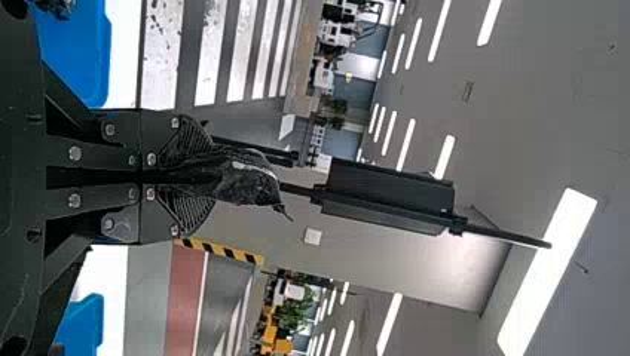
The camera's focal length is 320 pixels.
[INFO] pixel (461, 255) compared to pixel (199, 334), nearer: pixel (461, 255)
[INFO] spatial distance pixel (547, 190) to pixel (260, 34): 3.29 metres
[INFO] deeper object, pixel (351, 230) vs pixel (220, 113): pixel (220, 113)
[INFO] nearest to cam (pixel (260, 34)|pixel (547, 190)): pixel (547, 190)
